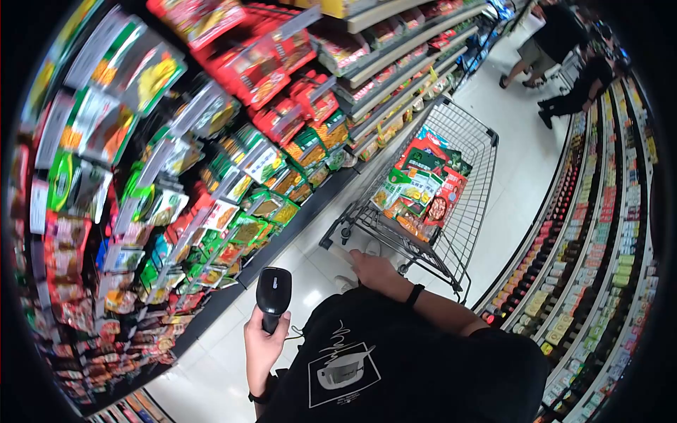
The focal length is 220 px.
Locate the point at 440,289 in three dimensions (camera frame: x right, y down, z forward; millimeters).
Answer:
(775, 584, 1434)

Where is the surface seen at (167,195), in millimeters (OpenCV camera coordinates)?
(-412, -42, 402)

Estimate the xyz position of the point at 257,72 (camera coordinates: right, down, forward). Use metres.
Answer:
(-0.170, -0.296, 0.364)

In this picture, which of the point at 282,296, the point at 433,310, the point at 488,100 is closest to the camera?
the point at 282,296

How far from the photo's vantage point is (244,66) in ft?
1.079

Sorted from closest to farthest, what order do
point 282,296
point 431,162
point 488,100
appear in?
point 282,296 < point 431,162 < point 488,100

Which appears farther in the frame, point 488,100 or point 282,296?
point 488,100

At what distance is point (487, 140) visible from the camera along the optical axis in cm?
86.1

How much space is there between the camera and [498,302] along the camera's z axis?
48.52 inches

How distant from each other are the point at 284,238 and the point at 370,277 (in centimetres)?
104.5

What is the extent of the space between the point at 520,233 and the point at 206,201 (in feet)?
7.323

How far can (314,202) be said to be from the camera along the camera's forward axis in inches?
59.70

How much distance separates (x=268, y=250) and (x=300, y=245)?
248 millimetres

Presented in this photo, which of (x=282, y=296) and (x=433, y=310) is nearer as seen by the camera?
(x=282, y=296)

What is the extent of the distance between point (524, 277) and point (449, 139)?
124.8cm

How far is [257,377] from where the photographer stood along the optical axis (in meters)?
0.303

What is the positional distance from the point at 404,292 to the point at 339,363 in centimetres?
28.5

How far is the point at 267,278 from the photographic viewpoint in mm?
377

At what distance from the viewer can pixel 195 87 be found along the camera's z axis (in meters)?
0.304

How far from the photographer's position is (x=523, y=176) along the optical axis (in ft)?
4.839

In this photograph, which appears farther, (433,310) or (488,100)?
(488,100)

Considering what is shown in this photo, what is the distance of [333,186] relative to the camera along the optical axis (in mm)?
1493

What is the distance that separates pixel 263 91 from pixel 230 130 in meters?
0.419
